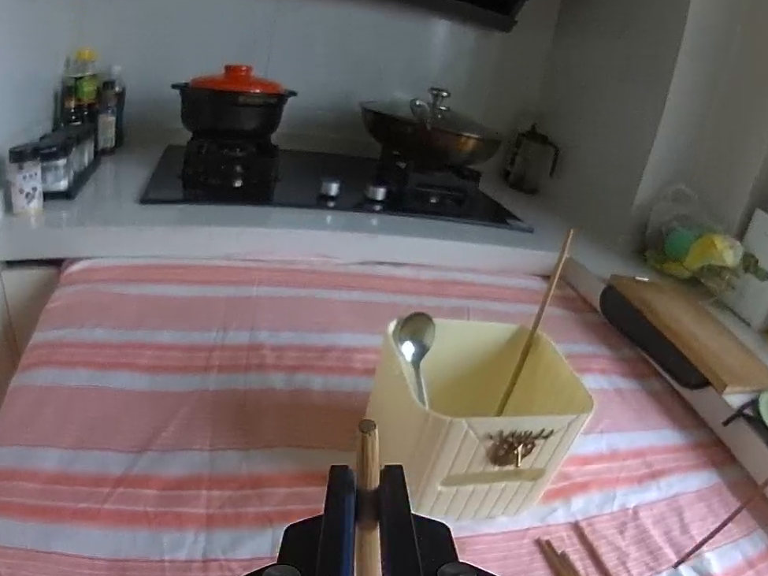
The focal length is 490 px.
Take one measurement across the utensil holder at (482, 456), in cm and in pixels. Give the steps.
Actual span ≈ 17.6 cm
Edges: (468, 521), (489, 322)
Span in pixels = √((489 - 468)² + (521 - 322)²) = 200 px
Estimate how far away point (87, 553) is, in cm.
29.3
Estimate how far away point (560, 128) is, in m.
1.13
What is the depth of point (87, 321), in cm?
50.8
